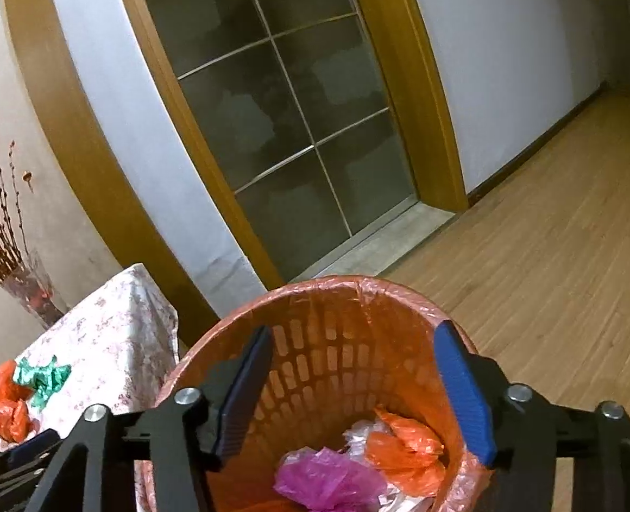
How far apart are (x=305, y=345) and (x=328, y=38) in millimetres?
1380

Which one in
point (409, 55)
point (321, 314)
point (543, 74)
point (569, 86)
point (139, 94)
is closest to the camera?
point (321, 314)

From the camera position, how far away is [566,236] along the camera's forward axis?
114.1cm

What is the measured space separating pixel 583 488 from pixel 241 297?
46.48 inches

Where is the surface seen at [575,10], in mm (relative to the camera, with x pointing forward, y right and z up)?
(1581, 2122, 2098)

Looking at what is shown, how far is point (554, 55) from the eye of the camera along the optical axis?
159.7 centimetres

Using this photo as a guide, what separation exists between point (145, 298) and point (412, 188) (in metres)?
1.574

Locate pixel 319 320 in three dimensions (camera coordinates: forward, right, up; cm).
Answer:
(33.8, 0.4, -6.6)

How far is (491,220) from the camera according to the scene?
4.735ft

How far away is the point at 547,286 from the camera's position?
3.329ft

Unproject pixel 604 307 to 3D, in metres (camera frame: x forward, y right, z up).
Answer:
(0.817, 0.972, -0.190)

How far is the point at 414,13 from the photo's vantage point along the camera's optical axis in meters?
1.052

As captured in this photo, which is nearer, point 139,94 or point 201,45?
point 139,94

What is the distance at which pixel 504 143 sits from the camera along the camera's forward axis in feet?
5.217

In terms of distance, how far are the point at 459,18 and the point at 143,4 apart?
4.398 feet

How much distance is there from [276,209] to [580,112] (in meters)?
2.648

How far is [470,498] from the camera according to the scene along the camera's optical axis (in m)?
0.127

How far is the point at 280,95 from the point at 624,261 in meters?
1.561

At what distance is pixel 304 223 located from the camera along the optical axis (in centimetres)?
153.7

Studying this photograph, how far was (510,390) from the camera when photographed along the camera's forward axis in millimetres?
71

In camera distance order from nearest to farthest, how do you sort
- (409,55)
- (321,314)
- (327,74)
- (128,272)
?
(321,314) < (128,272) < (409,55) < (327,74)

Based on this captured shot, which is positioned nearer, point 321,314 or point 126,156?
point 321,314
